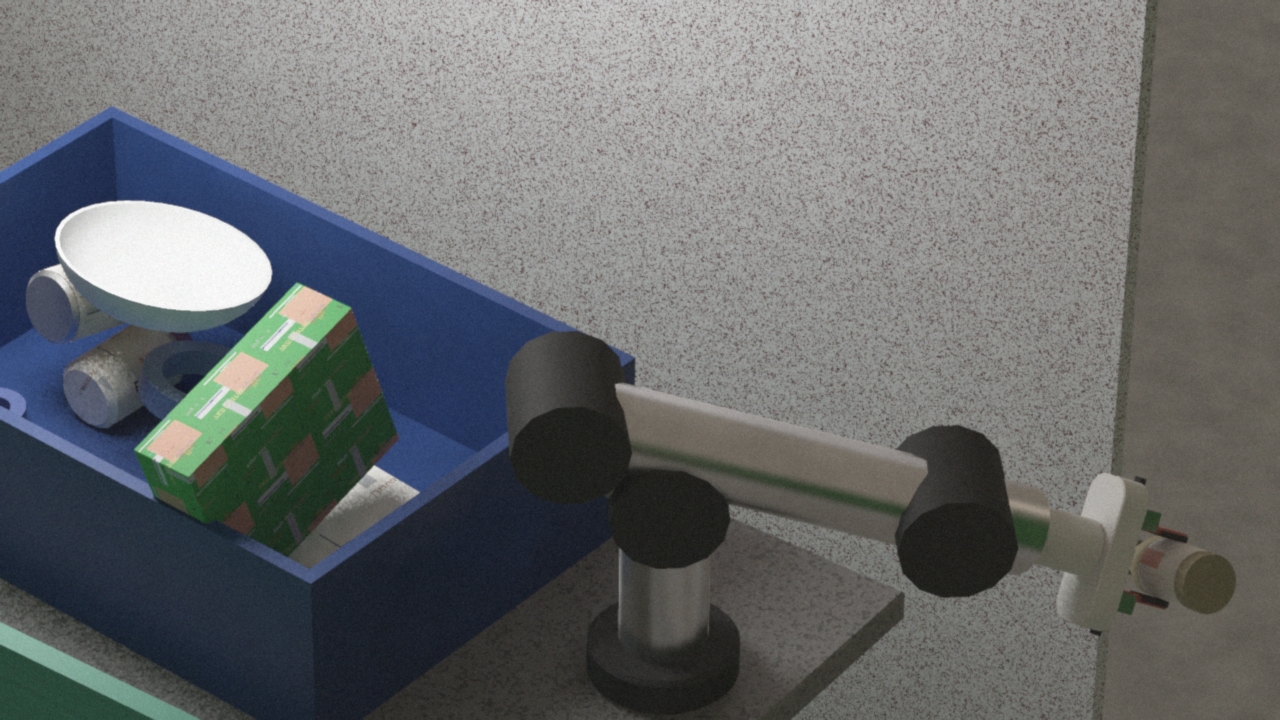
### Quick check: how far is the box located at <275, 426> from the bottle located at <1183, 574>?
Around 0.7 m.

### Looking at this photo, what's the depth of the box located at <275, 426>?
Around 4.2 m.

